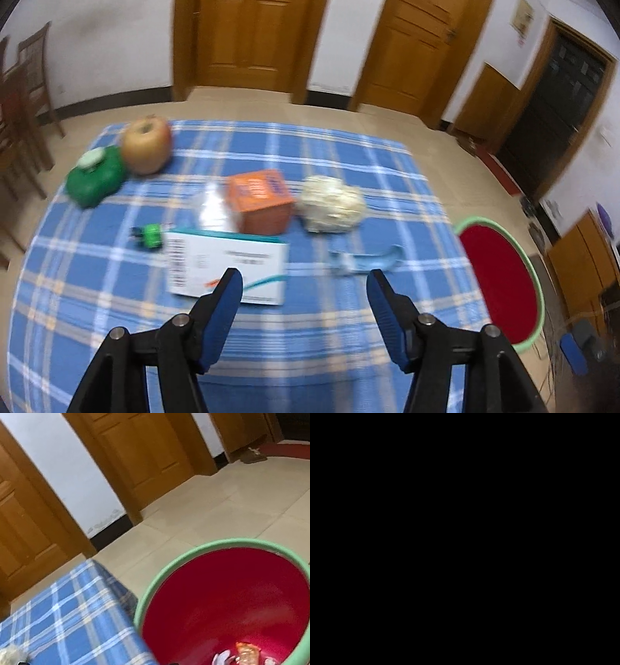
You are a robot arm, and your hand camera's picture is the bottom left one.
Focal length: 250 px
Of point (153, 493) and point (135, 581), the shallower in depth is point (135, 581).
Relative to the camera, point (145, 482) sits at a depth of 7.1 feet.
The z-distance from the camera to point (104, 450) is 6.4 feet.
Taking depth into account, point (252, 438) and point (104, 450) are 4.9 feet apart.
